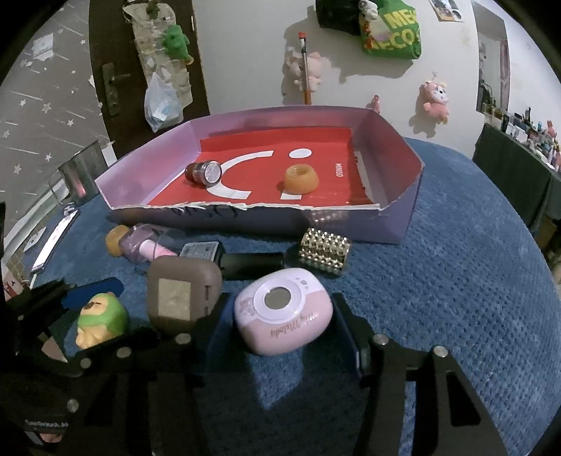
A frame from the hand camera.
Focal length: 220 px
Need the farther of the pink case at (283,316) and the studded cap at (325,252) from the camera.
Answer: the studded cap
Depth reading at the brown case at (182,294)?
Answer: 105mm
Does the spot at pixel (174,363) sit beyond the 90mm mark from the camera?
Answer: no
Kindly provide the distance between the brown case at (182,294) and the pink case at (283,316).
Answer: 55mm
